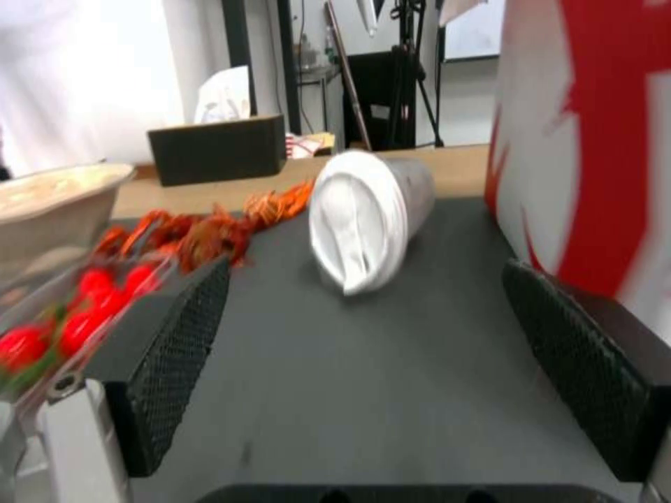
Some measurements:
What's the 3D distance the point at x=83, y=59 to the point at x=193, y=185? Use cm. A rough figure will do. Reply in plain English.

The point at x=83, y=59 and the point at x=193, y=185 are 31cm apart.

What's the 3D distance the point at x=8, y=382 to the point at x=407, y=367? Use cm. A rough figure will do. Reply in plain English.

The point at x=8, y=382 and the point at x=407, y=367 are 27cm apart.

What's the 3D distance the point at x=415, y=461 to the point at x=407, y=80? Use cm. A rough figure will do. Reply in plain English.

The point at x=415, y=461 and the point at x=407, y=80 are 210cm apart.

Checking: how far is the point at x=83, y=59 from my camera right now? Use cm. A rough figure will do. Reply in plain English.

In this image, the depth of the point at x=83, y=59 is roughly 66cm.

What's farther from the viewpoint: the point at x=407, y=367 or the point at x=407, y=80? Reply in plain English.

Comparing the point at x=407, y=367 with the point at x=407, y=80, the object at greater depth is the point at x=407, y=80.

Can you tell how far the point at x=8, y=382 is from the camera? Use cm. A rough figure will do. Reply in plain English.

Looking through the camera, the point at x=8, y=382 is about 23cm away.

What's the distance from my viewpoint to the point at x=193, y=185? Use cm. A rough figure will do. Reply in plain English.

Looking through the camera, the point at x=193, y=185 is about 63cm away.

